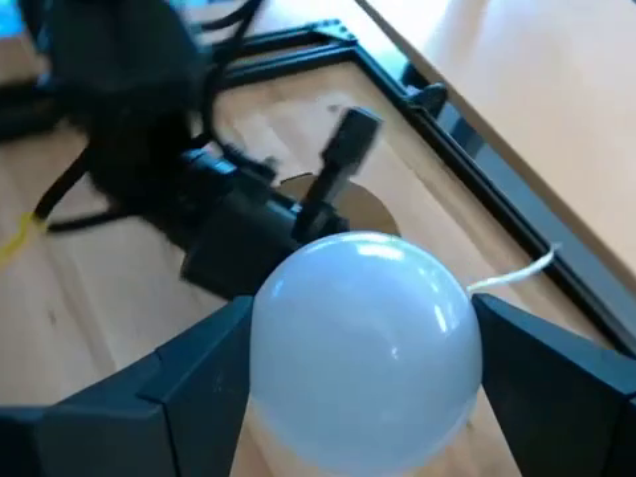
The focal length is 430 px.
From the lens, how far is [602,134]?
70.0 centimetres

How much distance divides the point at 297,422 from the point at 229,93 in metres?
0.544

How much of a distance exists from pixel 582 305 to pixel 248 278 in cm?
43.1

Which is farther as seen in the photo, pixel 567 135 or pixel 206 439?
pixel 567 135

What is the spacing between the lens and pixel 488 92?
708mm

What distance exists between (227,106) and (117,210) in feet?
1.150

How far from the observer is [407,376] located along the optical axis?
0.091 m

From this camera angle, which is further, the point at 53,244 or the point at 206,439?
the point at 53,244

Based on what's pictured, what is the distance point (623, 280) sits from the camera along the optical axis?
1.824 ft

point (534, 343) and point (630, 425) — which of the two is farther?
point (534, 343)

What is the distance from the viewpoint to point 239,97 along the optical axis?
1.878ft

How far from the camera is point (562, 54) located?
0.818 meters

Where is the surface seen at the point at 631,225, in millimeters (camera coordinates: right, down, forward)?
(444, -18, 596)

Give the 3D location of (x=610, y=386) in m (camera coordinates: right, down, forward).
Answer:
(0.042, 0.021, 0.060)

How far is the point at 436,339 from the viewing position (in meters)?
0.092

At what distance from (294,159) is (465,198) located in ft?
0.725

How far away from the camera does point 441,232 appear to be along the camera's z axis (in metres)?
0.504
